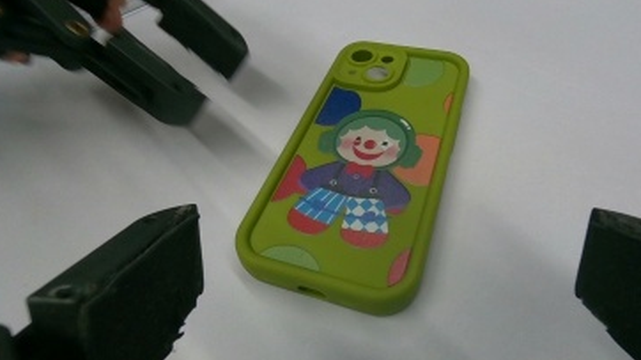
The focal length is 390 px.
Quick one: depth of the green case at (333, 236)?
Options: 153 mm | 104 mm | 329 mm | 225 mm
153 mm
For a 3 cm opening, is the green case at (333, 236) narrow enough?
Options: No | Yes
No
